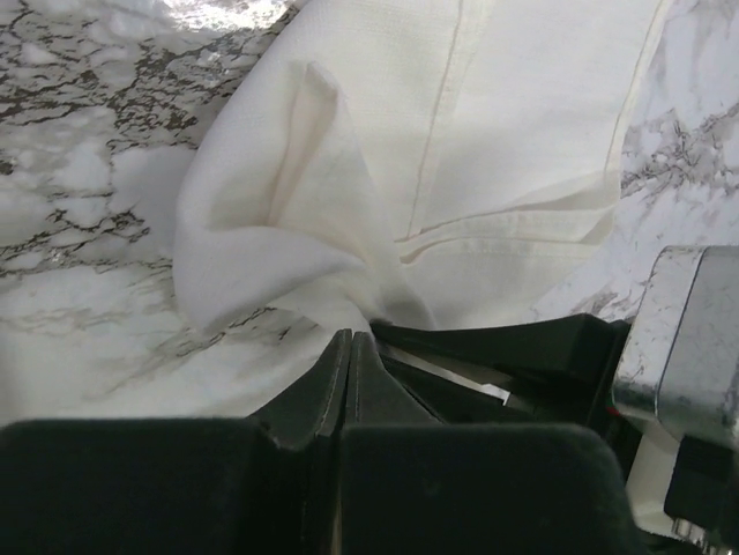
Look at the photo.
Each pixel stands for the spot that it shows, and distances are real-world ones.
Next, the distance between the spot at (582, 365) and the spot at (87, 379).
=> The distance of the spot at (582, 365) from the spot at (87, 379) is about 17.8cm.
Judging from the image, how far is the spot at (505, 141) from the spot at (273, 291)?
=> Measured point to point, the spot at (505, 141) and the spot at (273, 291) are 15.4cm apart.
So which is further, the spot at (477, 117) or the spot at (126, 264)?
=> Of the spot at (477, 117) and the spot at (126, 264), the one with the larger depth is the spot at (477, 117).
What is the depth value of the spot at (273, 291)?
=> Seen from the camera, the spot at (273, 291) lies at a depth of 16.1cm.
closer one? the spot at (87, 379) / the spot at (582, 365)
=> Of the spot at (87, 379) and the spot at (582, 365), the lower depth value goes to the spot at (582, 365).
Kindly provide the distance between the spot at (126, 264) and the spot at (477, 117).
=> In the real scene, the spot at (126, 264) and the spot at (477, 117) are separated by 17.0cm, point to point.
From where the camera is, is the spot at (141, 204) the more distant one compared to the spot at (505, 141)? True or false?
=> false
